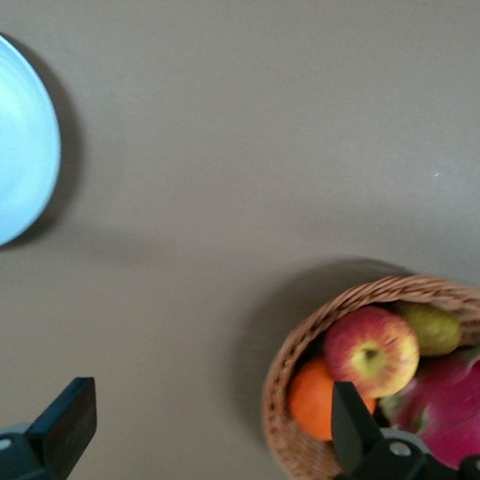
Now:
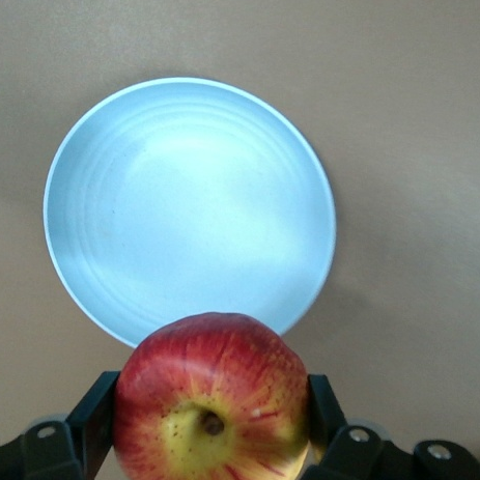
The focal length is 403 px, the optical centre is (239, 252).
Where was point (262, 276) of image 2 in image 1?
[25, 163]
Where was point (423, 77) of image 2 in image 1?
out of view
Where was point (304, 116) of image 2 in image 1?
[7, 23]
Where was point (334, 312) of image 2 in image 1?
[102, 181]
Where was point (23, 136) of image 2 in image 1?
out of view
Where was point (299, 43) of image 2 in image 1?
out of view
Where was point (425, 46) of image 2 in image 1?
out of view
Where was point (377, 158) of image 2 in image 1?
[77, 38]
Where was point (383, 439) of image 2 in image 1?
on the gripper
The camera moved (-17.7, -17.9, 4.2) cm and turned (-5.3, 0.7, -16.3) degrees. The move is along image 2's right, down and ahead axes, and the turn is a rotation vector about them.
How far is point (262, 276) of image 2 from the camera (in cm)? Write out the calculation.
Match in image 1: (25, 163)
Lens distortion: small
Without the rotation = (25, 163) rotated by (5.3, -0.7, 16.3) degrees = (52, 63)
Parallax in y = 63 - 276 = -213 px
Pixels from centre = 63 - 252 = -189 px
Depth = (focal length * move down - pixels from centre * move ahead) / parallax = (403 * (-17.9) - (-189) * 4.2) / (-213) = (-7213.7 - (-793.8)) / (-213) = -6419.9 / (-213) = 30.1 cm
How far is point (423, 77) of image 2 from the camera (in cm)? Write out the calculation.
Match in image 1: out of view, so can't triangulate
Depth ≈ 25.8 cm
